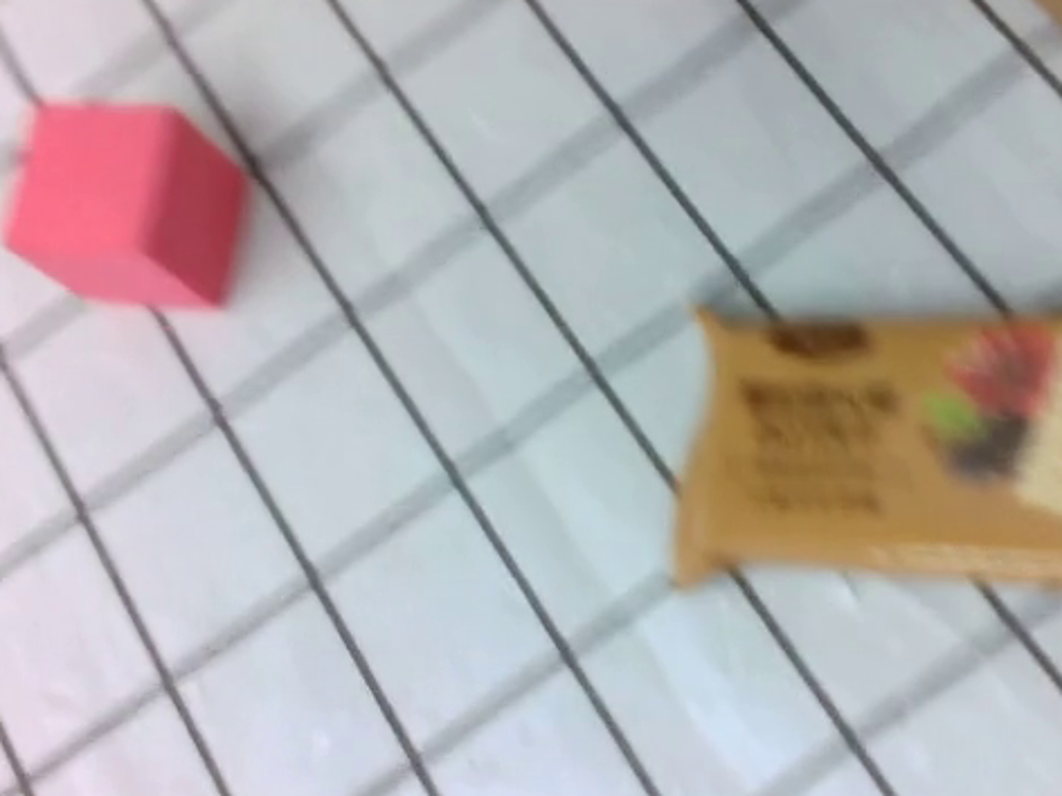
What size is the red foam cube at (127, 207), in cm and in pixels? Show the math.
Actual size ≈ 4.7 cm
Endpoints: (106, 299), (152, 106)
Apparent size = √((152 - 106)² + (299 - 106)²) = 198 px
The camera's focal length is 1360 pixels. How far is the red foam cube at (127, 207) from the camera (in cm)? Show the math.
Depth = focal length · actual size / apparent size = 1360 · 4.7 / 198 = 32.3 cm
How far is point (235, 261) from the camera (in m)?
0.336
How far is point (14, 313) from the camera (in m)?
0.344
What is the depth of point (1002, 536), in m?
0.264
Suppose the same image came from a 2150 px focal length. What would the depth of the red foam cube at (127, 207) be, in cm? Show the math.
Depth = focal length · actual size / apparent size = 2150 · 4.7 / 198 = 51.0 cm
